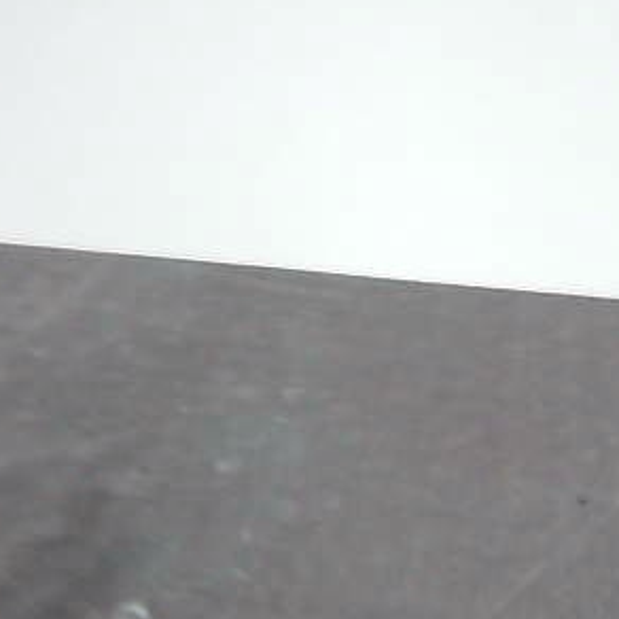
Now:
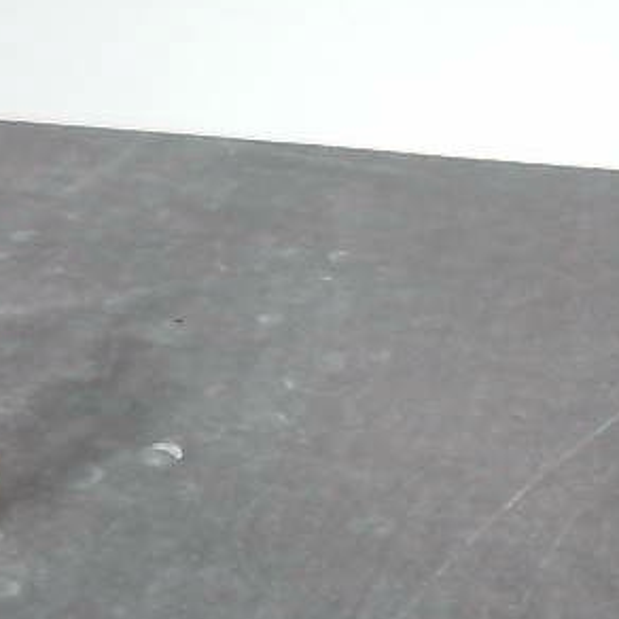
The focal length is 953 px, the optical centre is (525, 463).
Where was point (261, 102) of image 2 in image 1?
[217, 230]
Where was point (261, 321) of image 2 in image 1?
[221, 467]
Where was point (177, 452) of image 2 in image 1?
[144, 613]
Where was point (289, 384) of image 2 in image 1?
[247, 537]
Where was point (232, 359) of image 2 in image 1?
[193, 510]
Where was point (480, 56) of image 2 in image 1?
[423, 193]
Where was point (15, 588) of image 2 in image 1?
out of view
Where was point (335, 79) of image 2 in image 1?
[288, 210]
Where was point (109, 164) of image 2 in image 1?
[71, 293]
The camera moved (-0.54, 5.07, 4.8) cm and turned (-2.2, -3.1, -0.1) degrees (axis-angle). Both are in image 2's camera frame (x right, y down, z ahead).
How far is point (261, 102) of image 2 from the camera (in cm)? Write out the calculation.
Match in image 1: (217, 230)
Lens distortion: small
Corrected for the turn = (217, 230) rotated by (2.2, 3.1, 0.1) degrees = (271, 194)
Parallax in y = 194 - 102 = 92 px
Pixels from centre = 194 - 463 = -269 px
Depth = (focal length * move down - pixels from centre * move ahead) / parallax = (953 * 5.07 - (-269) * 4.8) / 92 = (4831.71 - (-1291.2)) / 92 = 6122.91 / 92 = 66.6 cm
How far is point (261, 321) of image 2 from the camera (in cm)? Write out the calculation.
Match in image 1: (221, 467)
Lens distortion: small
Corrected for the turn = (221, 467) rotated by (2.2, 3.1, 0.1) degrees = (277, 430)
Parallax in y = 430 - 321 = 109 px
Pixels from centre = 430 - 463 = -33 px
Depth = (focal length * move down - pixels from centre * move ahead) / parallax = (953 * 5.07 - (-33) * 4.8) / 109 = (4831.71 - (-158.4)) / 109 = 4990.11 / 109 = 45.8 cm
